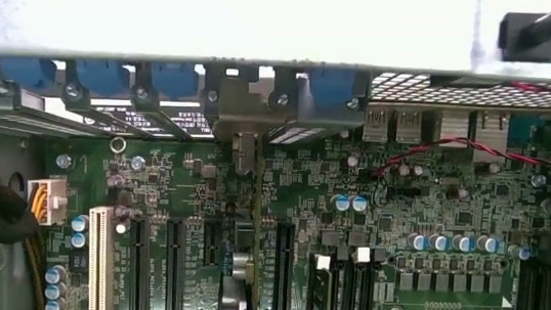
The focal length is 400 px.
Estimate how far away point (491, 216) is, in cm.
23.1
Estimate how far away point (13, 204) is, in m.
0.19
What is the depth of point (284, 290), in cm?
22.9
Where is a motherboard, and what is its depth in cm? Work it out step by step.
Pixel: (389, 267)
Edges: (48, 260), (519, 276)
Size in pixels = sqrt((519 - 48)**2 + (276 - 260)**2) = 471 px
Physical size ~ 27.2 cm
Distance from the camera = focal length * physical size / size in pixels = 400 * 27.2 / 471 = 23.1 cm
